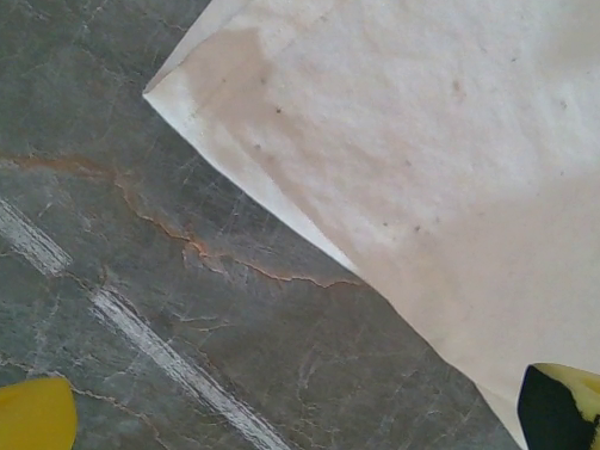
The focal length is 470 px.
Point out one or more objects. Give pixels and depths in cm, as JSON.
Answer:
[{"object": "t-shirt", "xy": [450, 130], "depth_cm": 18.6}]

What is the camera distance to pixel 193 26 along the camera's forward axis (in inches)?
6.04

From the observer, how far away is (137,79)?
0.508 ft

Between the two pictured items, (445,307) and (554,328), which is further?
(554,328)

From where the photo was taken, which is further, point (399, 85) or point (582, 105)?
point (582, 105)

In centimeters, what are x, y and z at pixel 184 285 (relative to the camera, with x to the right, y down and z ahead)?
(-4.4, 2.3, 17.8)

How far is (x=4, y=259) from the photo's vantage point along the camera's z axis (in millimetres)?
160

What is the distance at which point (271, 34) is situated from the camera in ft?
0.524

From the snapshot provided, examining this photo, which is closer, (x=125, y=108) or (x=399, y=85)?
(x=125, y=108)

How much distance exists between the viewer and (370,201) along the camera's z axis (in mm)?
182

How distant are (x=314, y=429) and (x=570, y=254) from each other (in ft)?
0.463

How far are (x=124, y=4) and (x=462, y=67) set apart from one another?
0.407ft

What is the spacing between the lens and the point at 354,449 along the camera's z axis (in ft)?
0.719

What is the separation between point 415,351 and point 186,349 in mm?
101

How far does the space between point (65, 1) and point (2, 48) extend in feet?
0.080

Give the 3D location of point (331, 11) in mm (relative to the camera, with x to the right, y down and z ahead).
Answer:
(11, -75, 163)

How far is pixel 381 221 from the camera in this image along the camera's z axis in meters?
0.185

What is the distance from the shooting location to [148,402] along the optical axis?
187 millimetres
